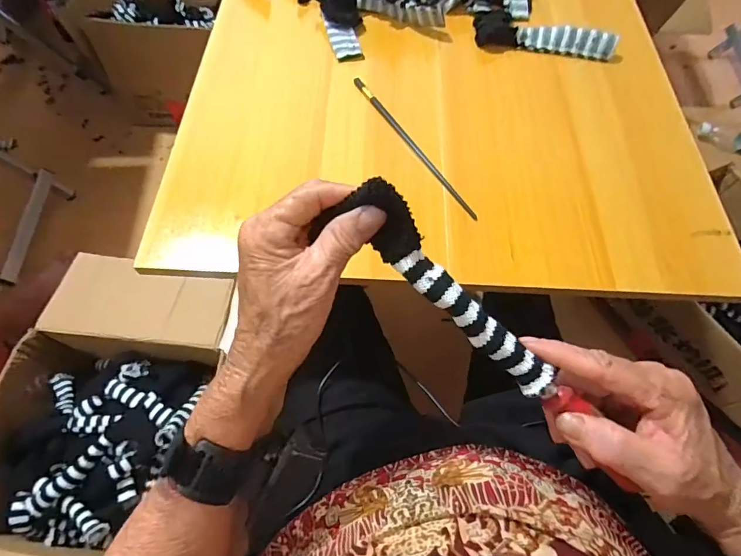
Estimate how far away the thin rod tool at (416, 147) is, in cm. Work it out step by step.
Edges: (354, 78), (476, 221)
Actual size across the line of sight: about 21.2 cm
Size in the image = sqrt((476 - 354)^2 + (221 - 78)^2) = 188 px
Focal length: about 430 px
Distance = focal length * actual size / size in the image = 430 * 21.2 / 188 = 48.5 cm
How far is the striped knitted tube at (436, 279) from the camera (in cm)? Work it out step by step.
Edges: (314, 218), (555, 390)
Actual size across the line of sight: about 17.4 cm
Size in the image = sqrt((555 - 314)^2 + (390 - 218)^2) = 296 px
Distance = focal length * actual size / size in the image = 430 * 17.4 / 296 = 25.3 cm
